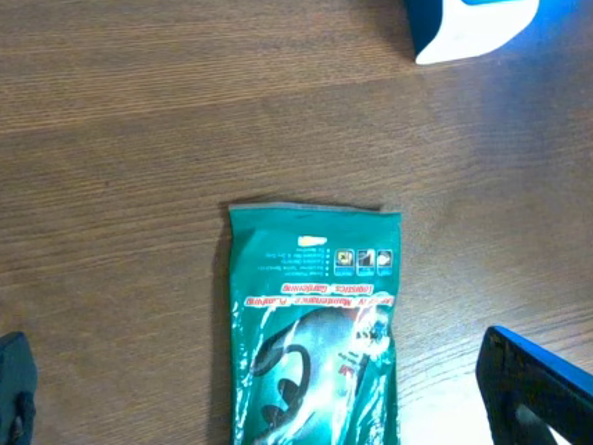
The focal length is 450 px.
[request] Give the horizontal offset in the image from the fingertips to the packet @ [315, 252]. No need to be exact.
[reply] 4 cm right
[request] What's the remaining forward stroke to the packet? No need to be exact.
[reply] 22 cm
